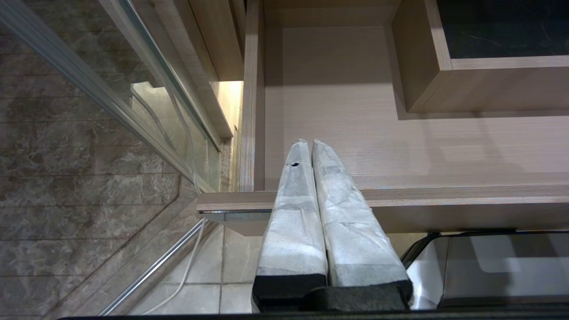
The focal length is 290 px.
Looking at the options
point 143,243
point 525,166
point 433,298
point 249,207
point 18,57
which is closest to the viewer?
point 249,207

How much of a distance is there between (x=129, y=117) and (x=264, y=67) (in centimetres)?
25.6

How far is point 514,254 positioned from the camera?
405mm

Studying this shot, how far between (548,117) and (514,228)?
0.21 meters

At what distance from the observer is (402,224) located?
34.7 centimetres

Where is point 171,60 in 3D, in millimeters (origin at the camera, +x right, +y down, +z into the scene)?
(-156, -146, 403)

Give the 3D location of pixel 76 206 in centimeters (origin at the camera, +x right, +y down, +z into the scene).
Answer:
(-46.7, 9.7, 64.7)

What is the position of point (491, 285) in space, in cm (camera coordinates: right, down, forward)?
(28.9, 16.8, 38.9)

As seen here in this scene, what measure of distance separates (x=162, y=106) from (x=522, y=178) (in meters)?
0.55

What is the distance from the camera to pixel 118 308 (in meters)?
0.57

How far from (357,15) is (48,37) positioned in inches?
18.27

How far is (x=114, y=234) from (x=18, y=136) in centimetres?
38.0

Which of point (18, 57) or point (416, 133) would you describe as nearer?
point (416, 133)

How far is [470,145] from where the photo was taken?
17.93 inches

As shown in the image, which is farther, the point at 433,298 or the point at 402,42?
the point at 402,42

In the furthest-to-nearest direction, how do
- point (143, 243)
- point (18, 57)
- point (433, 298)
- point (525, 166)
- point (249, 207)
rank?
point (18, 57) > point (143, 243) > point (525, 166) > point (433, 298) > point (249, 207)

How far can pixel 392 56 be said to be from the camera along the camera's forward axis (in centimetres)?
50.8

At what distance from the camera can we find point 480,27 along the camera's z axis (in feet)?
1.31

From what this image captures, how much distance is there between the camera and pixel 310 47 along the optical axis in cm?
52.2

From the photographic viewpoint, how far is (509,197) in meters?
0.25

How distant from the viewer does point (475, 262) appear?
0.40m

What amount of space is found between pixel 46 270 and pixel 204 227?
0.34 metres
